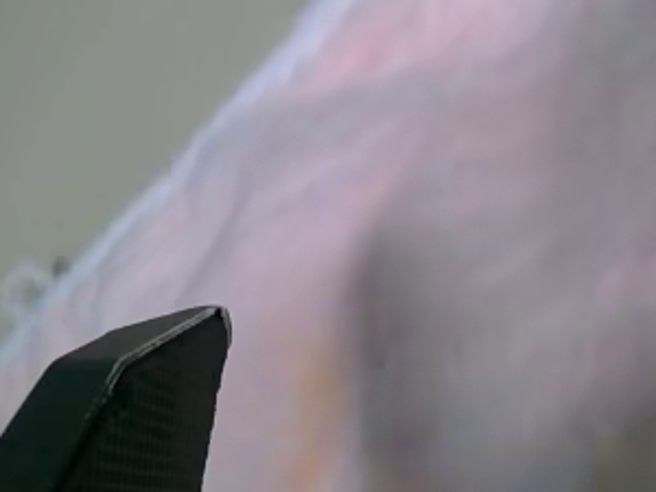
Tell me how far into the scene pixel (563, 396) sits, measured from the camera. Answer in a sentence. From the look of it, pixel (563, 396) is 8.9 centimeters from the camera.
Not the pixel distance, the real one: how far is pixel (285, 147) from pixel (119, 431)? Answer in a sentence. The vector from pixel (285, 147) to pixel (119, 431) has a length of 7.4 centimeters.
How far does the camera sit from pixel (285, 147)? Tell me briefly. The depth of pixel (285, 147) is 14.0 centimeters.
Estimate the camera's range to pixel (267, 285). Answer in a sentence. From where the picture was taken, pixel (267, 285) is about 13.8 centimeters away.
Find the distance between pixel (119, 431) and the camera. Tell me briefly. The range from the camera to pixel (119, 431) is 7.4 centimeters.
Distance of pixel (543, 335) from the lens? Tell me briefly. Pixel (543, 335) lies at roughly 8.8 centimeters from the camera.
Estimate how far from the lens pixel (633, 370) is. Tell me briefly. The camera sees pixel (633, 370) at a depth of 8.3 centimeters.
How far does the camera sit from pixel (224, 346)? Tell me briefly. Along the camera's viewing axis, pixel (224, 346) is 9.9 centimeters out.
